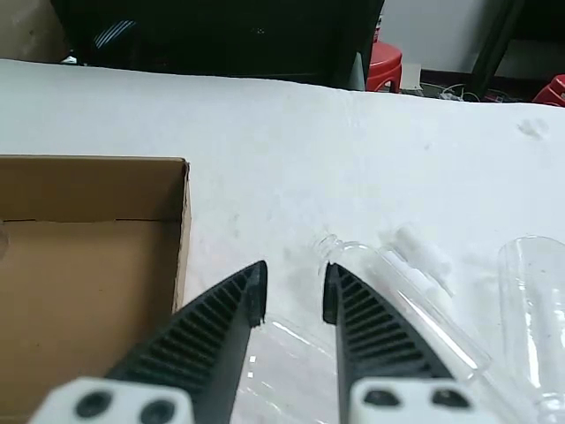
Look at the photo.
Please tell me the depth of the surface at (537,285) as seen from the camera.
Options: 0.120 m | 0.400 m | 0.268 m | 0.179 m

0.268 m

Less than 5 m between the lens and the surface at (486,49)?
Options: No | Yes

Yes

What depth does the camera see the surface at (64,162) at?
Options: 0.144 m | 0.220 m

0.220 m

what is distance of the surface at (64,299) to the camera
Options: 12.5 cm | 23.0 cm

23.0 cm

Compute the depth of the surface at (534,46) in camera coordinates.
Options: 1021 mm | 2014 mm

2014 mm

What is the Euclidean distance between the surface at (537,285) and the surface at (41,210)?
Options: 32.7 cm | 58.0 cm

32.7 cm

